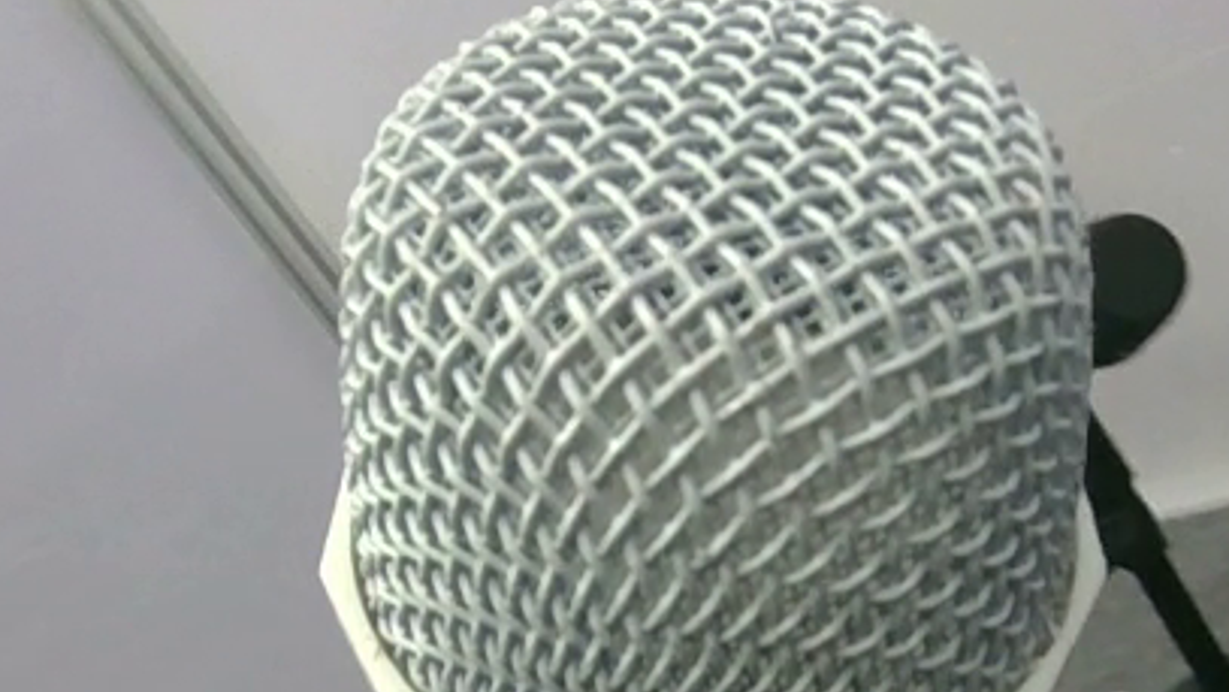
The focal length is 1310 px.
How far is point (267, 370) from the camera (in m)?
0.958
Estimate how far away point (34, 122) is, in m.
0.870
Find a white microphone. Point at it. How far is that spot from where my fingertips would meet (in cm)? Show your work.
Where the fingertips would meet: pixel (716, 629), depth ≈ 15.0 cm
White microphone: pixel (714, 560), depth ≈ 7.0 cm
Ahead = object depth - fingertip depth = 7.0 - 15.0 = -8.0 cm
Right of the fingertips ≈ 0.1 cm
Down from the fingertips ≈ -1.3 cm
Distance = √(ahead² + right² + down²) = √((-8.0)² + 0.1² + (-1.3)²) = 8.1 cm
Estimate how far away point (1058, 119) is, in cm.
69.4
